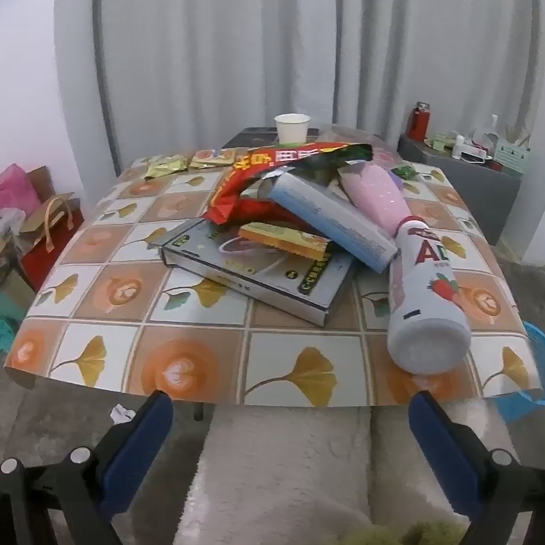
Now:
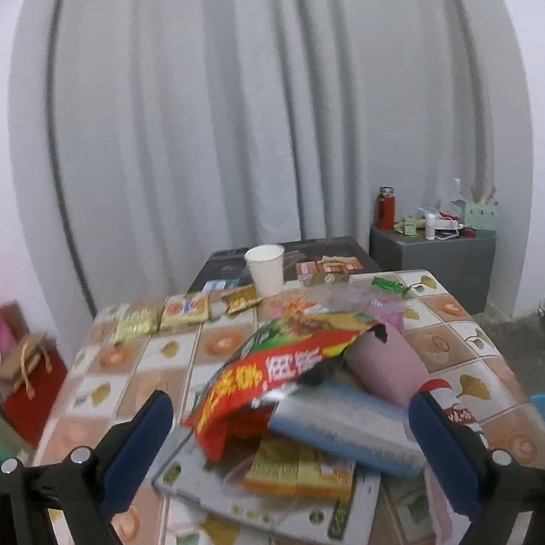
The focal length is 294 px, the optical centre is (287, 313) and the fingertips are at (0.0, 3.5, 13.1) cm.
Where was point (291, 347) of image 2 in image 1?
[296, 148]
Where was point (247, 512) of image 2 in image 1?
[235, 265]
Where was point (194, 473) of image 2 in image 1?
[200, 240]
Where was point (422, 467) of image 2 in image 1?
[388, 261]
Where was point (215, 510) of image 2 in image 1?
[209, 264]
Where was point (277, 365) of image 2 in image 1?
[284, 154]
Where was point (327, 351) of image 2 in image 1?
[323, 149]
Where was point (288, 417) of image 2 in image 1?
[284, 188]
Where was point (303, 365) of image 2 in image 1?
[303, 155]
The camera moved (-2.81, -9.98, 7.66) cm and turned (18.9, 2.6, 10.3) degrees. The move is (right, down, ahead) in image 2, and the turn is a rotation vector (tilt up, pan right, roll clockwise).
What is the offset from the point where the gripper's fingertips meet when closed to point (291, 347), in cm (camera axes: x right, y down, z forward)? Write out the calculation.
In image 1: (296, 148)
Lens distortion: too large to triangulate
Estimated depth ≈ 22.8 cm
Right of the camera = (x - centre x) * depth / focal length = (291 - 287) * 22.8 / 294 = 0.3 cm
Down from the camera = (y - centre y) * depth / focal length = (347 - 313) * 22.8 / 294 = 2.6 cm
Offset = (right, down, depth) - fingertips = (0.3, 2.6, 22.8) - (0.0, 3.5, 13.1) = (0.3, -0.9, 9.7) cm
Would closing now pinch that exact spot? no
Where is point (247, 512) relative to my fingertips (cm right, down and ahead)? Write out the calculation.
In image 1: (235, 265)
Lens distortion: too large to triangulate
Estimated depth ≈ 18.6 cm
Right of the camera ≈ -3.1 cm
Down from the camera ≈ 15.2 cm
Offset = (right, down, depth) - fingertips = (-3.1, 15.2, 18.6) - (0.0, 3.5, 13.1) = (-3.1, 11.7, 5.5) cm
Would closing now pinch that exact spot? no
